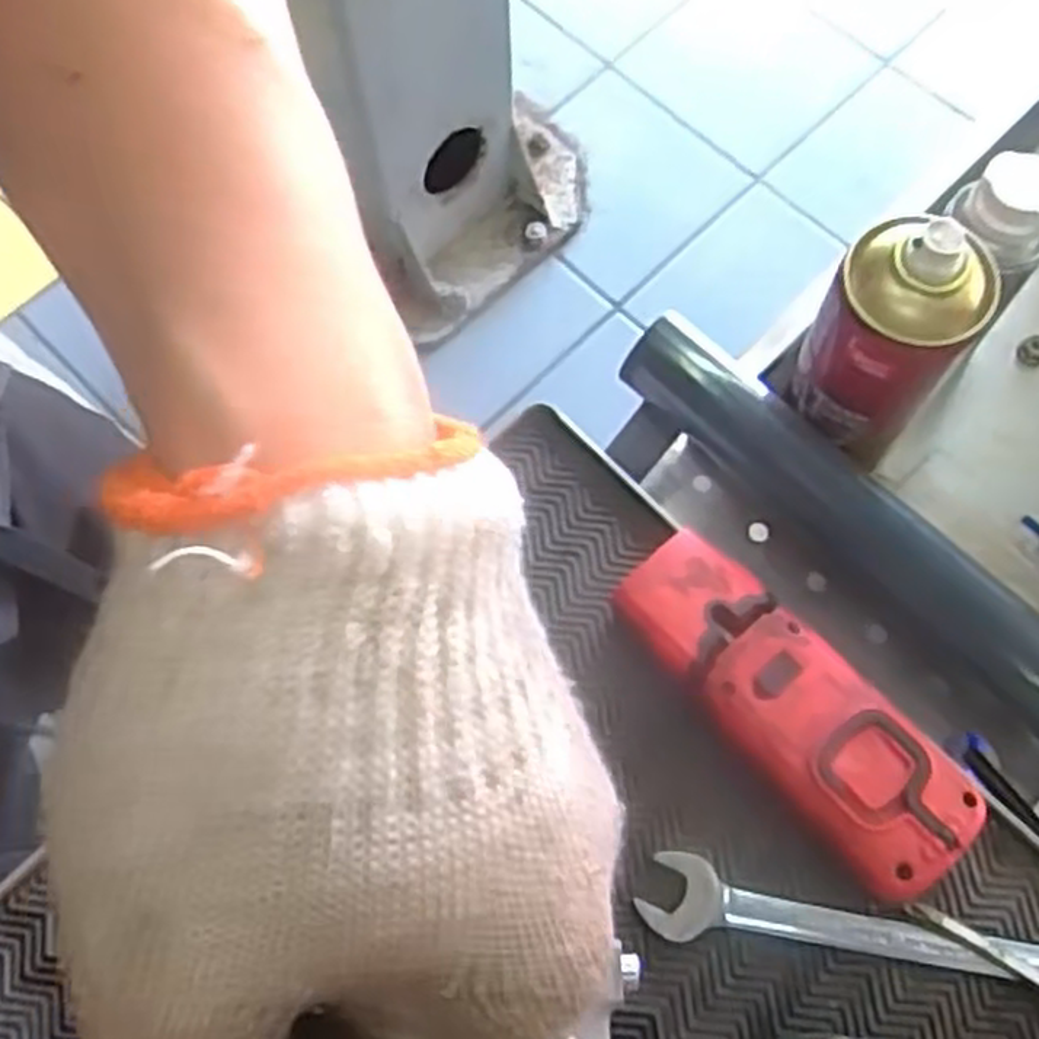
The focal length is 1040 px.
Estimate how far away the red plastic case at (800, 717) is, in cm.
41.7
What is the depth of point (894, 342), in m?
0.439
